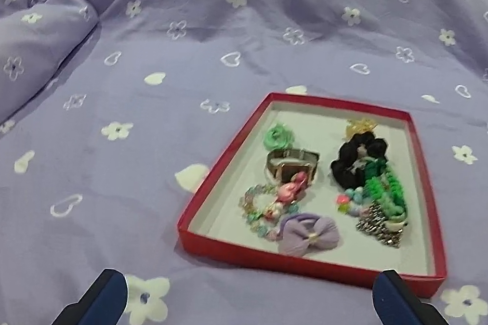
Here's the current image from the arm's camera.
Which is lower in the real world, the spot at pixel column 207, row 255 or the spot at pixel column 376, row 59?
spot at pixel column 207, row 255
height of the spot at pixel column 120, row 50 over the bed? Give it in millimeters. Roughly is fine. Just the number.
40
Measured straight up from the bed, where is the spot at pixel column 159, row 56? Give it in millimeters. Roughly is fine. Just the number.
28
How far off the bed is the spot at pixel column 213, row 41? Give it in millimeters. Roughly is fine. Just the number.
44
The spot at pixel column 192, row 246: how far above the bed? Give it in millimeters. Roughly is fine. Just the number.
0
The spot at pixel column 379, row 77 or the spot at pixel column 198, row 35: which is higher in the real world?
spot at pixel column 198, row 35
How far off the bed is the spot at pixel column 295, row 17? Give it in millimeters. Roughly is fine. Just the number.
93
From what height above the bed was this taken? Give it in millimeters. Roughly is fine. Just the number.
193
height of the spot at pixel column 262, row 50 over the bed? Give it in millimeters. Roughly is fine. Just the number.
35
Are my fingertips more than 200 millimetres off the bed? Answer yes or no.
No
